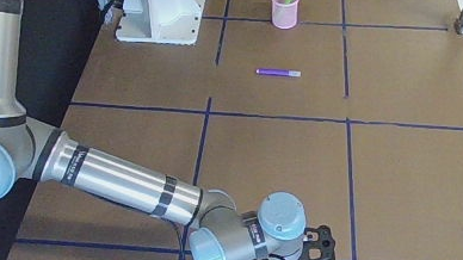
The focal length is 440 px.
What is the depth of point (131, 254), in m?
1.020
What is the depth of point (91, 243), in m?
1.034
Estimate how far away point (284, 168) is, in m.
1.149
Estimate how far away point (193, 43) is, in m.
1.409
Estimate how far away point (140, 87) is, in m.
1.308
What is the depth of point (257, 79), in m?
1.325
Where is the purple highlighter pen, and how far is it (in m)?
(290, 73), 1.338 m
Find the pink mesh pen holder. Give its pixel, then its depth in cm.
(285, 17), 143.9 cm
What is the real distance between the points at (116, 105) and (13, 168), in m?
0.699
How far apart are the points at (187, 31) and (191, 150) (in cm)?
44.6
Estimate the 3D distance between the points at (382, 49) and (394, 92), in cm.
17.6
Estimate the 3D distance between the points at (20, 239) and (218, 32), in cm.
82.2
